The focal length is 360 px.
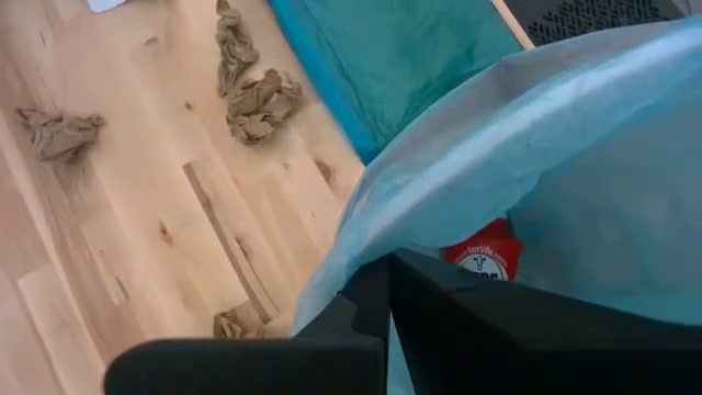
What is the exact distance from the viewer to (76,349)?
0.382 metres

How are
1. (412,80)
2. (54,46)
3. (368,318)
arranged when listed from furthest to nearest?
(54,46)
(412,80)
(368,318)

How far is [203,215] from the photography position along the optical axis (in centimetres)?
39.0

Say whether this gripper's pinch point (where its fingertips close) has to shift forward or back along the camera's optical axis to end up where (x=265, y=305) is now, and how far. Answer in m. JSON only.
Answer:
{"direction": "forward", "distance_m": 0.269}

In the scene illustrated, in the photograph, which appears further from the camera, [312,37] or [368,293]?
[312,37]

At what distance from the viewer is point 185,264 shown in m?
0.386

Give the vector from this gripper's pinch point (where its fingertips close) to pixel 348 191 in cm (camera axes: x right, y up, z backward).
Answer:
(-1.5, 2.7, -27.6)

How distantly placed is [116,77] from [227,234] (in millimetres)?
230

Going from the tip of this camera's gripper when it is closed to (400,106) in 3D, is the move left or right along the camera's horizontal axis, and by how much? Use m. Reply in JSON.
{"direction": "right", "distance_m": 0.039}

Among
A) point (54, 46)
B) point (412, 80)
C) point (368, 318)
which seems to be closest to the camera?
point (368, 318)

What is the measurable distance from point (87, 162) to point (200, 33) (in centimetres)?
19.8

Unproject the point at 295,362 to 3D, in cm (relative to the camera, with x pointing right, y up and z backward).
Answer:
(-0.6, -1.6, -3.6)

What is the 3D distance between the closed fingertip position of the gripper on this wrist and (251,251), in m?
0.303

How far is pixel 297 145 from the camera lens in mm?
393

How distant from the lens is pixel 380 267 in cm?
9.0

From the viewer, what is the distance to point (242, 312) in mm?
378

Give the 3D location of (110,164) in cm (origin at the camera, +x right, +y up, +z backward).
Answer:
(-27.6, 4.0, -40.2)

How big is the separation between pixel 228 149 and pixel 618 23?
0.655 meters

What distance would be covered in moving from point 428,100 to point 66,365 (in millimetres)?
475

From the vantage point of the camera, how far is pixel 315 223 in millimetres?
386

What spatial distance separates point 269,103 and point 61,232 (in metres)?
0.276

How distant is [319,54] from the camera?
37.0 centimetres

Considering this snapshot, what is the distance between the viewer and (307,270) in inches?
15.02

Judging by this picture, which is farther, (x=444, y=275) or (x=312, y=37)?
(x=312, y=37)

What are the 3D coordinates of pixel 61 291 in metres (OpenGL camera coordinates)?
(-0.322, -0.102, -0.390)

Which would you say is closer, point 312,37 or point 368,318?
point 368,318

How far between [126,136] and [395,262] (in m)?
0.422
